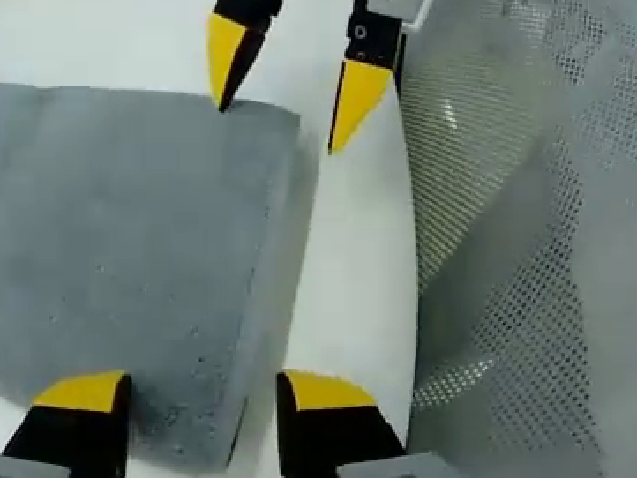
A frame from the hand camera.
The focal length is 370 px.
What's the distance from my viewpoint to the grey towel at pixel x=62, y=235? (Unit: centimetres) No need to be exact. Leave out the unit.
15
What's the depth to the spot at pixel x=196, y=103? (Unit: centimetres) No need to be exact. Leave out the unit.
20
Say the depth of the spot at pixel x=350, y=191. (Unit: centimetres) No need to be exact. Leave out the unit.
21
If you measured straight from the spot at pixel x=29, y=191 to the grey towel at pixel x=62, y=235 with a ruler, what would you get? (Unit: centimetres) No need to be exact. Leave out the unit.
4
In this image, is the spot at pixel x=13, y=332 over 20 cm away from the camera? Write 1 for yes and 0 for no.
0
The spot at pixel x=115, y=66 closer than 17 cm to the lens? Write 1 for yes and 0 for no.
0
